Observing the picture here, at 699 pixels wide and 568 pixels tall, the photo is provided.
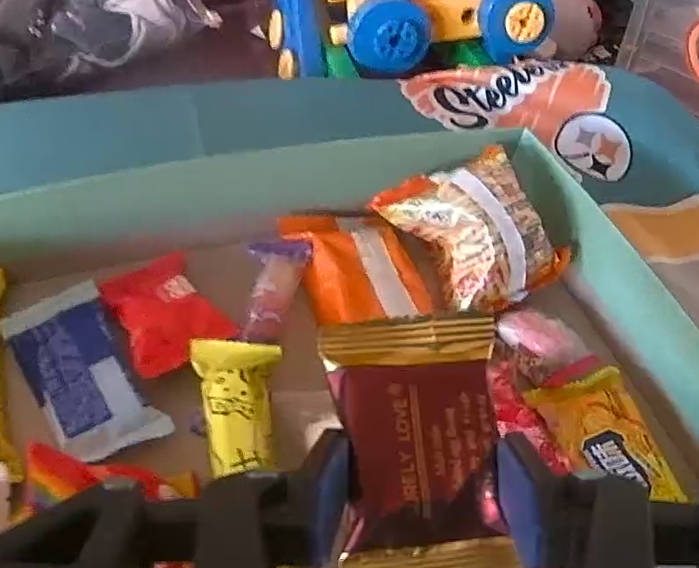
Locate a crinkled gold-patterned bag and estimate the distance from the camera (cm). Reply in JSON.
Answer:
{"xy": [476, 230], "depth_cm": 30.5}

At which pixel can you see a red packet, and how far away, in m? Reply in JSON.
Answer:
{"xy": [165, 323], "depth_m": 0.280}

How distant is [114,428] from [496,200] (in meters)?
0.201

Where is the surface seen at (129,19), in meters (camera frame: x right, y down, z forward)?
(-0.193, -0.225, 0.507)

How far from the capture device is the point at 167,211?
31.4cm

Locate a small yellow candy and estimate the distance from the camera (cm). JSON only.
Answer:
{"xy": [237, 401], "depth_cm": 24.5}

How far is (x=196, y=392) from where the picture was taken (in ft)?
0.917

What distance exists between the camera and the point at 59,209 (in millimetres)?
288

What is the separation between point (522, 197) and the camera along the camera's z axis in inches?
12.28

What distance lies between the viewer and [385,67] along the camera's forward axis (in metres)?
0.519

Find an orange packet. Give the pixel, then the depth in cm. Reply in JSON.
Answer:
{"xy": [353, 274], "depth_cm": 30.9}

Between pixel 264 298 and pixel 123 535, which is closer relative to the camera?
pixel 123 535

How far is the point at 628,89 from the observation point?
450 mm

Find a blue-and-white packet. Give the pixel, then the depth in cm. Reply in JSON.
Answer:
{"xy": [86, 379], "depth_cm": 25.9}

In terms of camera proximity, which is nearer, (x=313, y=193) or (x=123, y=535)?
(x=123, y=535)

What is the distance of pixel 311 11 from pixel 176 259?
305mm

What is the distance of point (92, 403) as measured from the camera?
25.2 cm

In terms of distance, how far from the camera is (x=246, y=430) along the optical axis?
0.239 m

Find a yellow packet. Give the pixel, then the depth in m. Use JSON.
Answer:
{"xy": [599, 428], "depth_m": 0.266}

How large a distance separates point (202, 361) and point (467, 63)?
0.410m

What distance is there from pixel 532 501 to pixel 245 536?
5.0 centimetres

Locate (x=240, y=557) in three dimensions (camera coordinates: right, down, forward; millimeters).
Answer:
(-14, 34, 76)

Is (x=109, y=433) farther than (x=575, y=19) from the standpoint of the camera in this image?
No
